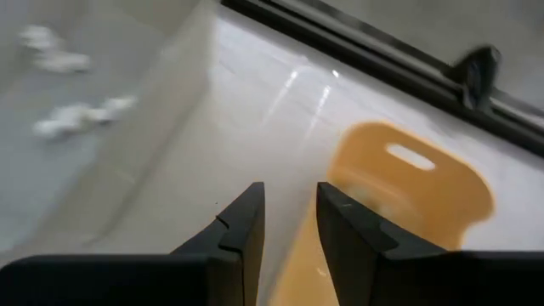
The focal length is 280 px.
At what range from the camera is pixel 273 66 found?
0.253 metres

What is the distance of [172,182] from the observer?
204 mm

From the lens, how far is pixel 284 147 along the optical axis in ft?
0.743

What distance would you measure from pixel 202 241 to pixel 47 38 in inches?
8.72

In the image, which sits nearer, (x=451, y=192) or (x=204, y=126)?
(x=451, y=192)

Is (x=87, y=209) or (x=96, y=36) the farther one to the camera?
(x=96, y=36)

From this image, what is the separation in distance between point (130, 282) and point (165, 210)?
17.3 cm

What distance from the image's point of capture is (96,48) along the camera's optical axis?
229mm

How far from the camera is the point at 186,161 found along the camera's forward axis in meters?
0.211

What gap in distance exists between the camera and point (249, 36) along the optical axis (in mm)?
261

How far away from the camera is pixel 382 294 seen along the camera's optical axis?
0.060 metres

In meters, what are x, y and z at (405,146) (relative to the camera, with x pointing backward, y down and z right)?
(-0.182, -0.003, 0.089)

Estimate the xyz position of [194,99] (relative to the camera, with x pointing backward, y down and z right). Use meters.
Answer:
(-0.226, -0.043, -0.062)

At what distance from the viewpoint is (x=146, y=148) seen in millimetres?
189

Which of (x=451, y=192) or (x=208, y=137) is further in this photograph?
(x=208, y=137)

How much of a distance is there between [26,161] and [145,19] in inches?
5.61

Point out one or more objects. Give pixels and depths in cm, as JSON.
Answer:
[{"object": "yellow tray", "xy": [408, 187], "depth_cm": 20.3}]

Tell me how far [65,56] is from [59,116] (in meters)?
0.051
